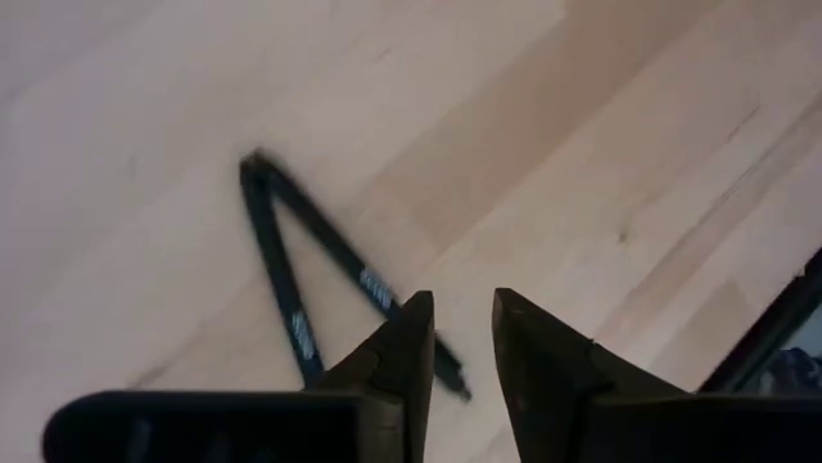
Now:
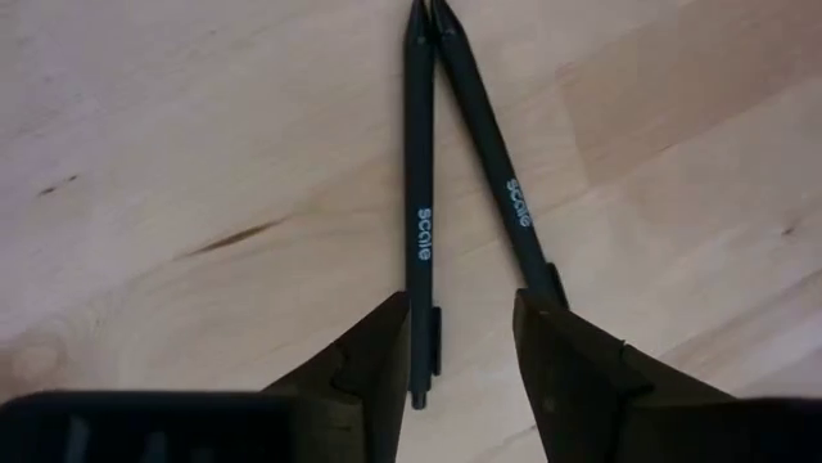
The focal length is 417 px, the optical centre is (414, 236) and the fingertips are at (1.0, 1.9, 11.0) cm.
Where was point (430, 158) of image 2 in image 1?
[288, 272]
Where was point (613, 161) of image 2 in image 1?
[452, 224]
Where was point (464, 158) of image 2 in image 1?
[320, 261]
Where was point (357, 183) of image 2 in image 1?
[236, 307]
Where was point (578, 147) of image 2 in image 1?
[418, 223]
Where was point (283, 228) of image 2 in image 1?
[179, 366]
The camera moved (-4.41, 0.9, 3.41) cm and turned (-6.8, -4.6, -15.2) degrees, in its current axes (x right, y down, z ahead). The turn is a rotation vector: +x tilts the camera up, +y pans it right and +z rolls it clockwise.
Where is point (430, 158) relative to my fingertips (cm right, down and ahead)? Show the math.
In image 1: (288, 272)
Lens distortion: small
Without the rotation = (288, 272) rotated by (6.8, 4.6, 15.2) degrees = (325, 193)
Parallax in x = 325 - 430 = -105 px
Pixels from centre = 325 - 414 = -89 px
Depth = (focal length * move right - pixels from centre * move ahead) / parallax = (417 * (-4.41) - (-89) * 3.41) / (-105) = (-1838.97 - (-303.49)) / (-105) = -1535.48 / (-105) = 14.6 cm
Right of the camera = (x - centre x) * depth / focal length = (430 - 414) * 14.6 / 417 = 0.6 cm
Down from the camera = (y - centre y) * depth / focal length = (158 - 236) * 14.6 / 417 = -2.7 cm
Offset = (right, down, depth) - fingertips = (0.6, -2.7, 14.6) - (1.0, 1.9, 11.0) = (-0.4, -4.6, 3.6) cm
Between the fingers? no
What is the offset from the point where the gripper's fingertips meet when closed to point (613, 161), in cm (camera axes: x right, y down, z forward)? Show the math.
In image 1: (452, 224)
Lens distortion: small
Without the rotation = (452, 224) rotated by (6.8, 4.6, 15.2) degrees = (495, 189)
Parallax in x = 495 - 613 = -118 px
Pixels from centre = 495 - 414 = 81 px
Depth = (focal length * move right - pixels from centre * move ahead) / parallax = (417 * (-4.41) - 81 * 3.41) / (-118) = (-1838.97 - 276.21) / (-118) = -2115.18 / (-118) = 17.9 cm
Right of the camera = (x - centre x) * depth / focal length = (613 - 414) * 17.9 / 417 = 8.5 cm
Down from the camera = (y - centre y) * depth / focal length = (161 - 236) * 17.9 / 417 = -3.2 cm
Offset = (right, down, depth) - fingertips = (8.5, -3.2, 17.9) - (1.0, 1.9, 11.0) = (7.5, -5.1, 6.9) cm
Between the fingers? no
